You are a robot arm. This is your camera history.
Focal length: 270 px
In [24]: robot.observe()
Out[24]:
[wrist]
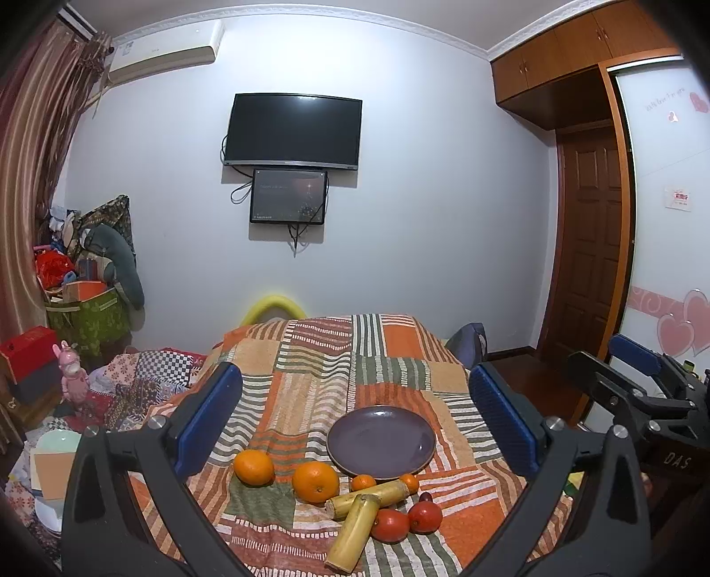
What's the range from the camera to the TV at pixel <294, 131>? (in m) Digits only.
1.25
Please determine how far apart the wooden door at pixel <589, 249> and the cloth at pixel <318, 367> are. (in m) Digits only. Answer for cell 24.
2.07
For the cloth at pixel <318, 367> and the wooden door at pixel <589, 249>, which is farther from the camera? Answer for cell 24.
wooden door
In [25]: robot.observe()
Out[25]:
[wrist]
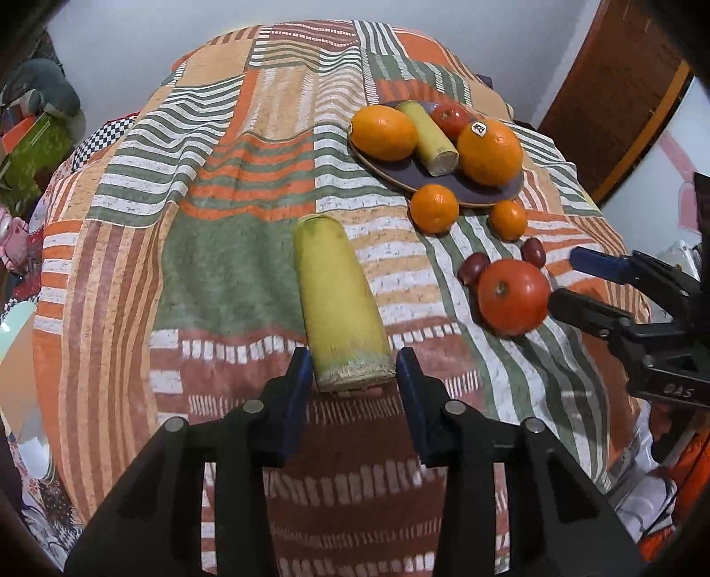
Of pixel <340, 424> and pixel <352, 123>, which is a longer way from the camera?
pixel <352, 123>
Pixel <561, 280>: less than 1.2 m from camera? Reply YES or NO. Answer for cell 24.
NO
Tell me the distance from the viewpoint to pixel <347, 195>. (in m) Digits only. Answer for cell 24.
1.46
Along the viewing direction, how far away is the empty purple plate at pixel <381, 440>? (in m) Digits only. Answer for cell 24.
0.43
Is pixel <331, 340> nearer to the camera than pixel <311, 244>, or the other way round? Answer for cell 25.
pixel <331, 340>
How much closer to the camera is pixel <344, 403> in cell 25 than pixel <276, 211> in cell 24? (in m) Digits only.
1.19
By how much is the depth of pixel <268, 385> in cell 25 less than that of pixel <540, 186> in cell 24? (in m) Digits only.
1.67
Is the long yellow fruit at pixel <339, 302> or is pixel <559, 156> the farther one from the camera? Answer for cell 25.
pixel <559, 156>
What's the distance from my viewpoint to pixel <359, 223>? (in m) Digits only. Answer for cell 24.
1.51
